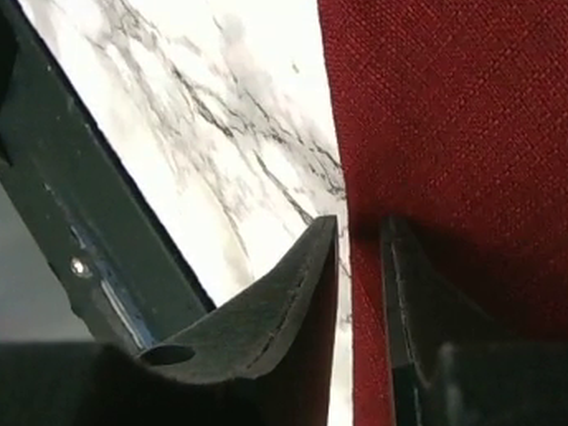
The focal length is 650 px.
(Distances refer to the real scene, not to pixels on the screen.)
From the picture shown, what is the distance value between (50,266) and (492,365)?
36.2 cm

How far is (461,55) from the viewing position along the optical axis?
0.113 metres

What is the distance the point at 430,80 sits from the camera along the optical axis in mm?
121

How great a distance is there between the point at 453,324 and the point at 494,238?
0.150 feet

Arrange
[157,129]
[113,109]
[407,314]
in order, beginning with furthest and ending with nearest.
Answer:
1. [113,109]
2. [157,129]
3. [407,314]

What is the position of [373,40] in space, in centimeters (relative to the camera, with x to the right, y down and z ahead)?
(1.8, -3.5, 12.7)

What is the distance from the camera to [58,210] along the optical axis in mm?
327

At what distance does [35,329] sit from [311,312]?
394mm

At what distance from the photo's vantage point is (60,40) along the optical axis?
256 millimetres

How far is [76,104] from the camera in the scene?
0.889 feet

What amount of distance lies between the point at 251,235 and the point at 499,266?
0.308 ft

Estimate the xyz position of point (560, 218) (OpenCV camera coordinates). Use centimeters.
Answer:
(5.0, 0.1, 11.2)

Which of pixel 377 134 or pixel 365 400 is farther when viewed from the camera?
pixel 365 400

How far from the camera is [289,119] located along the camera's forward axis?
0.546ft

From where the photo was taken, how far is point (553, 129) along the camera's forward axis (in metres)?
0.105

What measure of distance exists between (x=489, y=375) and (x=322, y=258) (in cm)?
8.7

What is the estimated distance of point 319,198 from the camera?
17.1 centimetres

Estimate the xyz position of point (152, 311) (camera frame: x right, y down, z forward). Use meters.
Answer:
(-0.054, 0.041, 0.292)

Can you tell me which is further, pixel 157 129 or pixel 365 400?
pixel 157 129

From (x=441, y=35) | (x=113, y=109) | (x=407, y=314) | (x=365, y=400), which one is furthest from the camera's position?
(x=113, y=109)

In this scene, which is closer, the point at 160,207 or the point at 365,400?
the point at 365,400

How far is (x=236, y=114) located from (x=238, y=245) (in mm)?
47

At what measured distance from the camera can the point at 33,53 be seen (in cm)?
28.4
